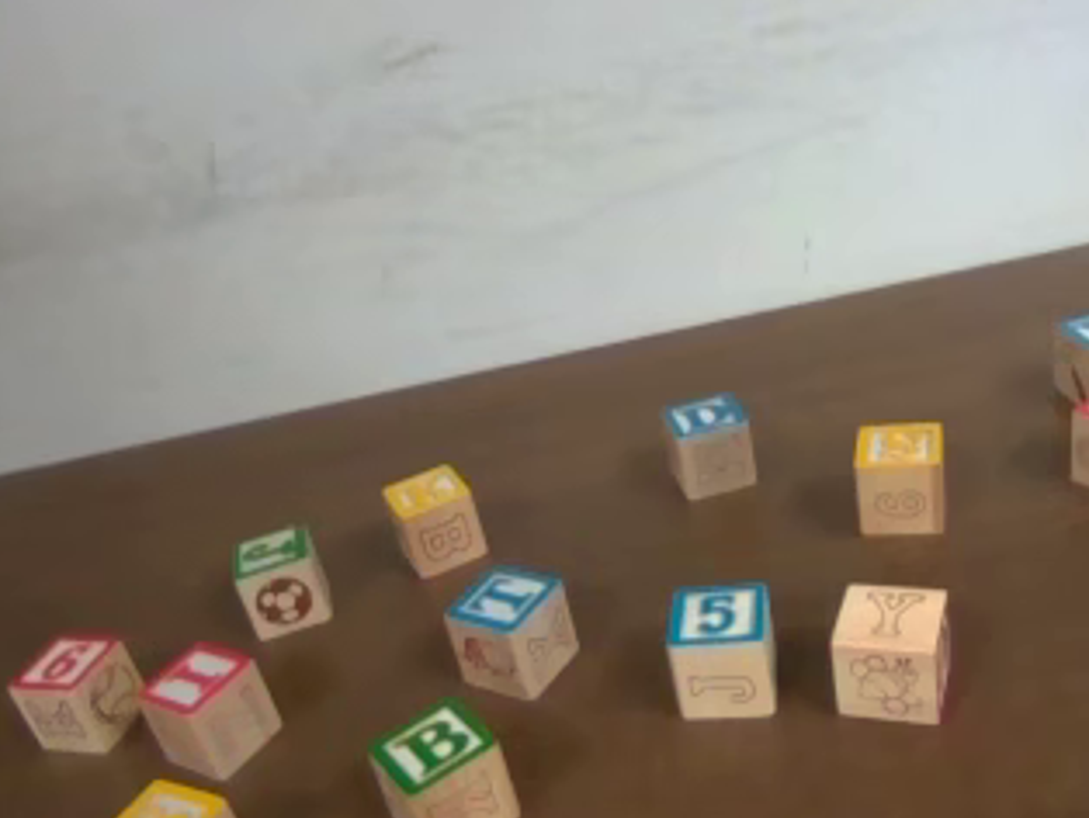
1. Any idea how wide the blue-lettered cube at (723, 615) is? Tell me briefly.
About 31 mm across.
